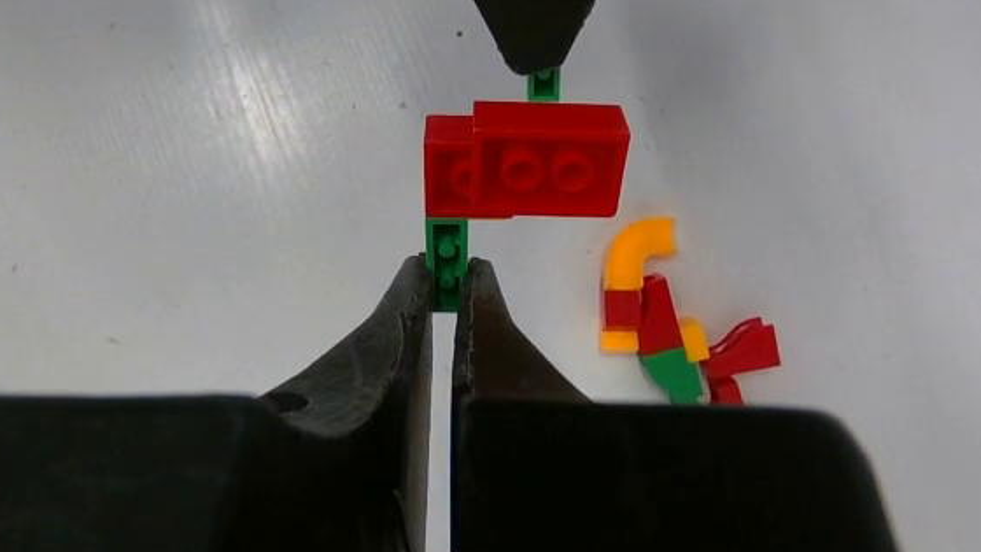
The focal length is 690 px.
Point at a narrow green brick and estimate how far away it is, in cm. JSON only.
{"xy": [668, 368], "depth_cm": 30.5}
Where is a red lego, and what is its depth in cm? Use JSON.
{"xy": [657, 332], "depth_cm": 30.4}
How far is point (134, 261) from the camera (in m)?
0.324
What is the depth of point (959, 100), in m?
0.310
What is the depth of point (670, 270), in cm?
31.8
